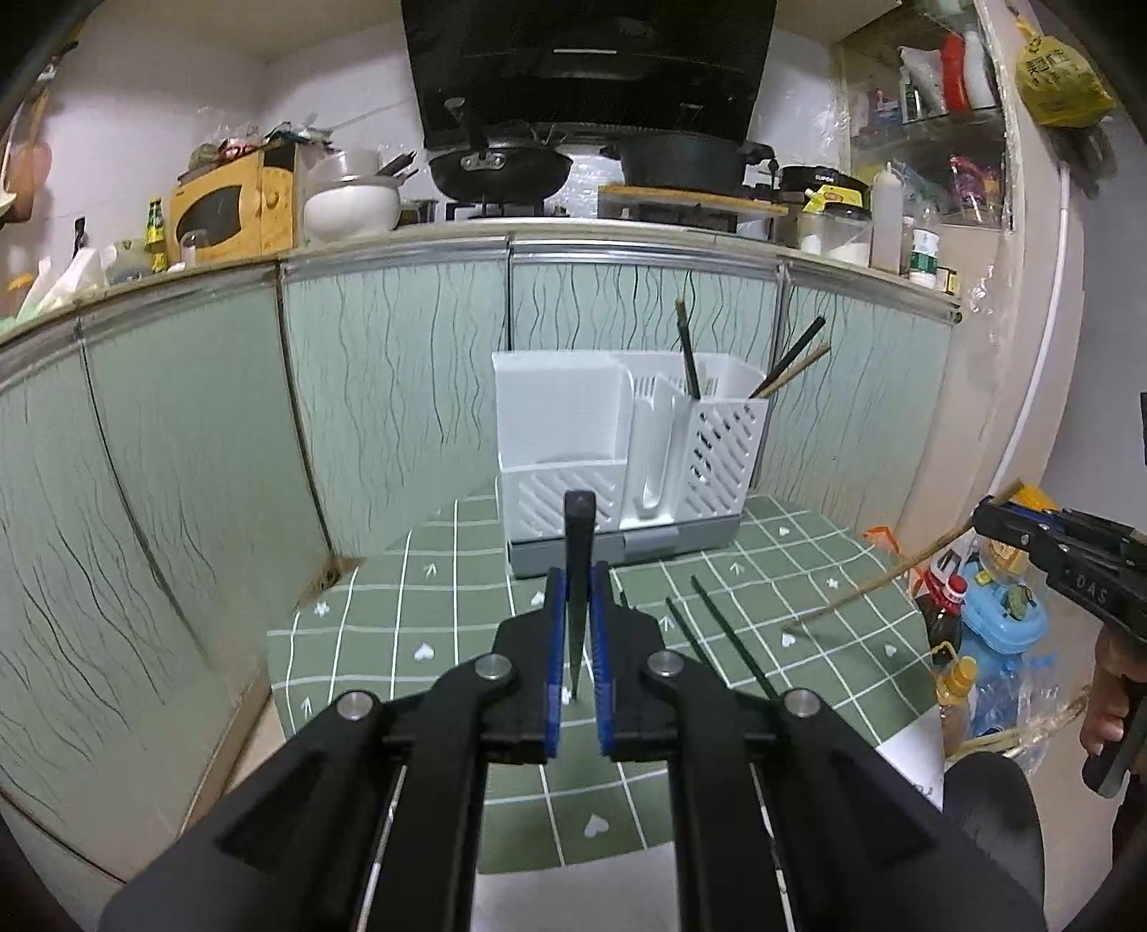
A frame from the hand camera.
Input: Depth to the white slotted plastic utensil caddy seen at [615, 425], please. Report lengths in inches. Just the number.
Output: 14.2
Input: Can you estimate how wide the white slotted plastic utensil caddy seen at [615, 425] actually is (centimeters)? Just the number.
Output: 16.6
